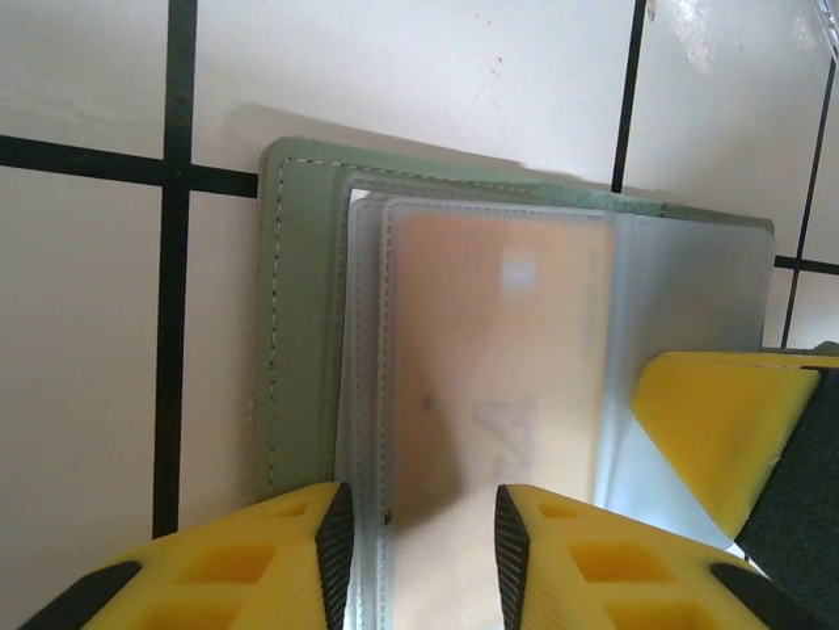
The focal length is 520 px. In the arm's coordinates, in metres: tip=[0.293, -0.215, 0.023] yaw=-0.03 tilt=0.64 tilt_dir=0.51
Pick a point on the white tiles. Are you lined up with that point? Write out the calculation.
White tiles: pixel (393, 66)
Spot straight below the gripper: (408, 494)
Error right in the image: about 0.003 m
Error up in the image: about 0.078 m
Image right, in the arm's axes = (cos(yaw), sin(yaw)) = (cos(-0.03), sin(-0.03)) = (1.000, -0.030)
Image up, in the arm's axes = (-sin(yaw), cos(yaw)) = (0.030, 1.000)
Move = error right * image right + error up * image up = 0.003 * (1.000, -0.030) + 0.078 * (0.030, 1.000) = (0.005, 0.078) m
Goal = tip + move = (0.293, -0.215) + (0.005, 0.078) = (0.298, -0.137) m
Distance to move = sqrt(0.005^2 + 0.078^2) = 0.078 m
Lined up (within 0.02 m)? 0.078 >= 0.02, so no
